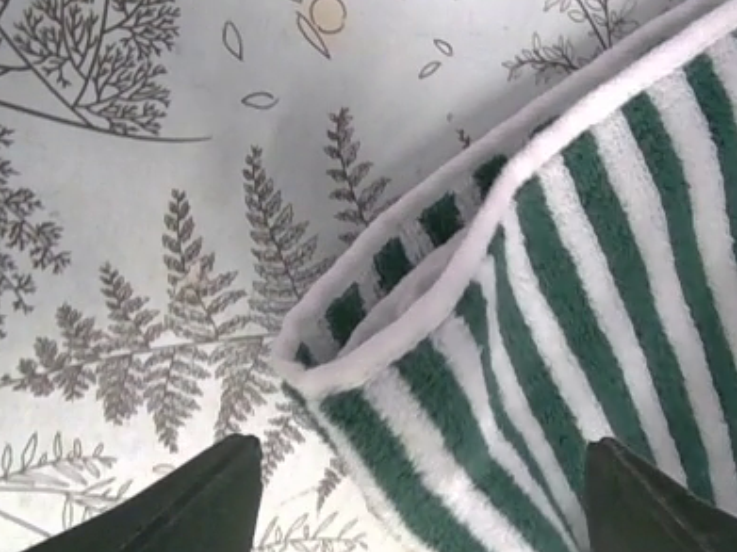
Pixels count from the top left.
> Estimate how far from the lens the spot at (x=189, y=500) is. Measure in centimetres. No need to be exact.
Approximately 11 centimetres.
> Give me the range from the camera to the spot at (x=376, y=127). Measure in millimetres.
The depth is 177 millimetres.
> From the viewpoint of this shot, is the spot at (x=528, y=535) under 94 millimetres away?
No.
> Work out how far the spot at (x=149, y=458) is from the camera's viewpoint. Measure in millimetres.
The depth is 190 millimetres.
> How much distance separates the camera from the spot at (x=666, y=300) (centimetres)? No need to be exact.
Somewhere near 20 centimetres.
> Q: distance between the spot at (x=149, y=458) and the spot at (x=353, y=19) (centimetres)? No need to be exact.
Around 11 centimetres, point to point.
